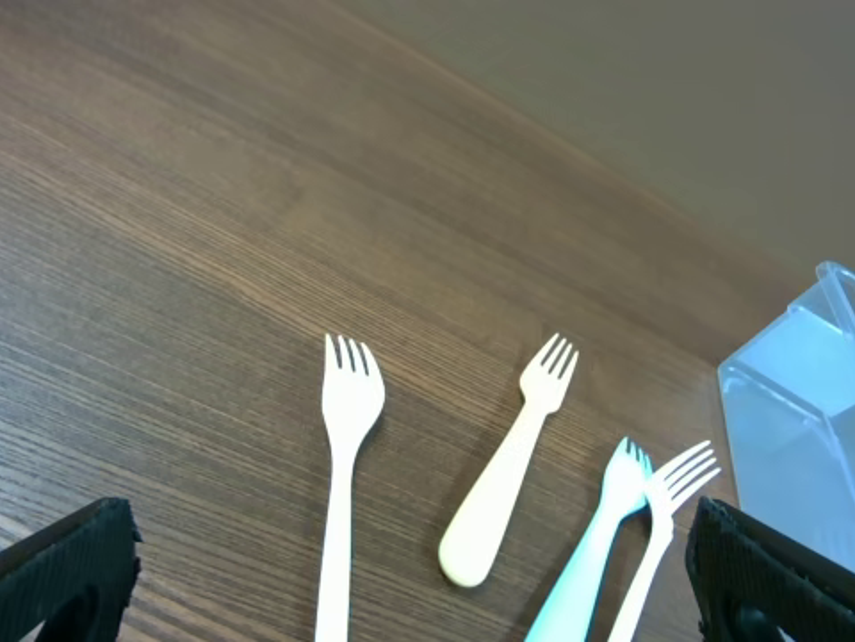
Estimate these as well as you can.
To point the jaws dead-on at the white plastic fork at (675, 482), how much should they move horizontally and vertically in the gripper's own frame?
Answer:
Shift 13.4 centimeters right and 13.1 centimeters down.
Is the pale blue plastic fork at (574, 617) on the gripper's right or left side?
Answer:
Looks like right.
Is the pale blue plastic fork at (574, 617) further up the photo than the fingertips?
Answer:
No.
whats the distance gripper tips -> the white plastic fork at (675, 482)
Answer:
Something like 24.5 centimeters.
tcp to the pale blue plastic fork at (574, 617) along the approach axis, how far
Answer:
8.5 centimeters.
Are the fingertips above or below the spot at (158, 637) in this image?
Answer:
In the image, the fingertips are above the spot at (158, 637).
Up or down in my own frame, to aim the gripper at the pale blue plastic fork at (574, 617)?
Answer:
Move down.
